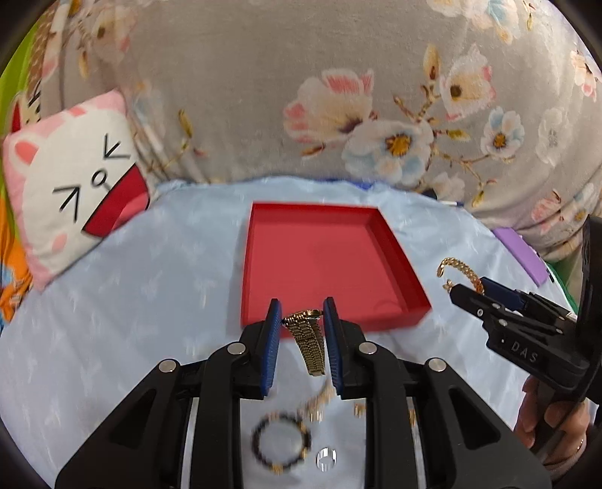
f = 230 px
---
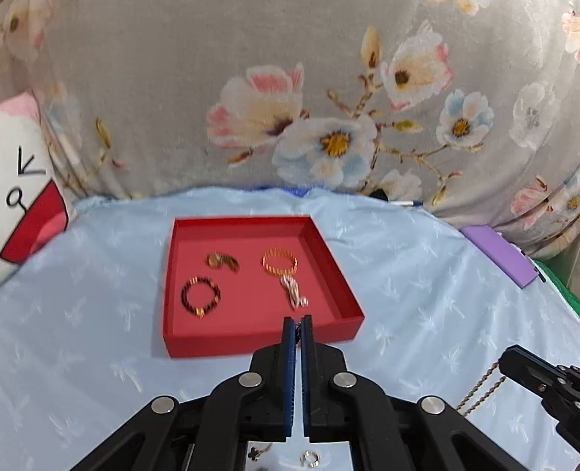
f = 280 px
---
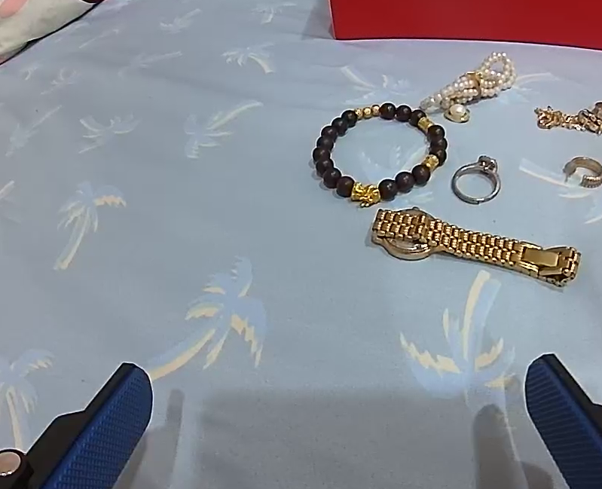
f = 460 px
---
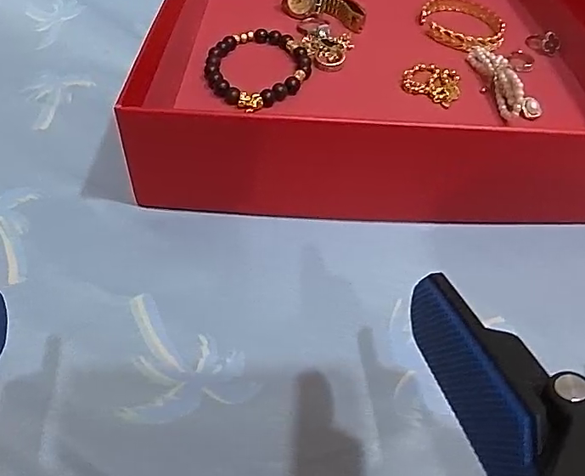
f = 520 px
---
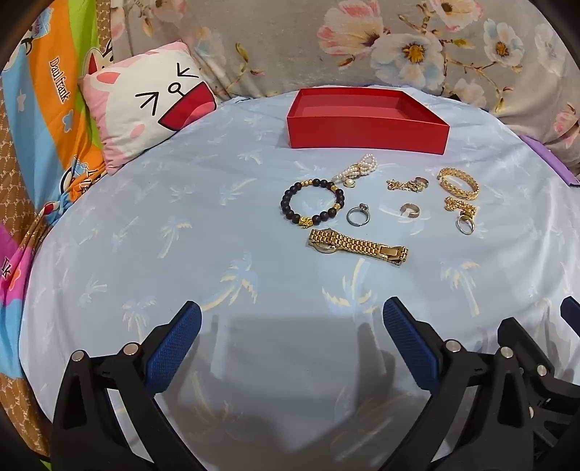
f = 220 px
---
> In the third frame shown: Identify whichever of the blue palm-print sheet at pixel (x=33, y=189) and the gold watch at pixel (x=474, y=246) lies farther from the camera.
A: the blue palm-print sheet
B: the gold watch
A
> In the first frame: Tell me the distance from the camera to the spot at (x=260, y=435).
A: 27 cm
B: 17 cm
B
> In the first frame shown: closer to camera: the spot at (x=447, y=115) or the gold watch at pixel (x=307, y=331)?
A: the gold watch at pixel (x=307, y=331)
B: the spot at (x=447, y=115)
A
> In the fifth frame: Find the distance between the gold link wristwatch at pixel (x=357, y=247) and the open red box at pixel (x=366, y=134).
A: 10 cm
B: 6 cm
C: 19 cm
C
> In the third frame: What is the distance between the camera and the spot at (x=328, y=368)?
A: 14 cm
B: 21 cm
A
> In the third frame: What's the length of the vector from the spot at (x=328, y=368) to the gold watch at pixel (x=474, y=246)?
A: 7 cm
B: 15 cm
A
